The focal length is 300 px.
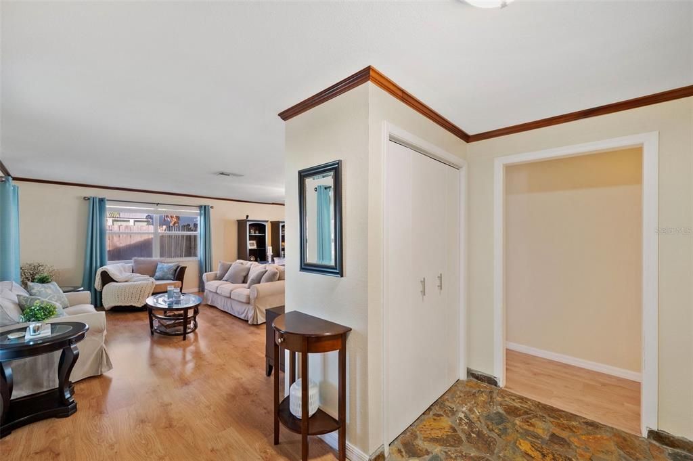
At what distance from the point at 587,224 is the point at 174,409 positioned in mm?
4278

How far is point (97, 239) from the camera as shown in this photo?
584 cm

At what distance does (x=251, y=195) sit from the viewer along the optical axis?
7301 mm

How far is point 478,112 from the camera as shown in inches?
92.1

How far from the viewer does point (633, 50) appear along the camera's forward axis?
1555 millimetres

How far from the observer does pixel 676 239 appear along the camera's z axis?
6.66 feet

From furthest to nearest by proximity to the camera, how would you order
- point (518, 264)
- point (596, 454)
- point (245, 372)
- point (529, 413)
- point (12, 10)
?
1. point (518, 264)
2. point (245, 372)
3. point (529, 413)
4. point (596, 454)
5. point (12, 10)

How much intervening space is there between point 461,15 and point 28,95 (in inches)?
111

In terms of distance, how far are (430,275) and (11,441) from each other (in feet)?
10.5

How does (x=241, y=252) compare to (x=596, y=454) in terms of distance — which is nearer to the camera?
(x=596, y=454)

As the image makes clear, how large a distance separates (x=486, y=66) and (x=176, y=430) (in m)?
3.18

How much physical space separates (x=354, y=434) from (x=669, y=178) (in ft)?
9.00

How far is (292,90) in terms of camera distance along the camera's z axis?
199cm

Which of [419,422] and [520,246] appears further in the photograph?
[520,246]

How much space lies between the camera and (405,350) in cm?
210

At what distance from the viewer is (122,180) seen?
5.27 m

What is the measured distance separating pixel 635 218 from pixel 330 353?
3165 mm

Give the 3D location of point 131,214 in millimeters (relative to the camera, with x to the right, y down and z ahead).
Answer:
(-4796, -363, 6598)

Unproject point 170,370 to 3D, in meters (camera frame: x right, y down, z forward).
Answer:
(-1.84, 1.47, 3.10)

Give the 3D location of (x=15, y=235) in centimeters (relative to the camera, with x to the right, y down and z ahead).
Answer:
(-507, 8, 453)

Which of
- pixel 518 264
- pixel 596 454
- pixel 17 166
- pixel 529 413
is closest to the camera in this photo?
pixel 596 454

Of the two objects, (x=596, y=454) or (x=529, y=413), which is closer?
(x=596, y=454)

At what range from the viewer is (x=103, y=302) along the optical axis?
5.37 metres
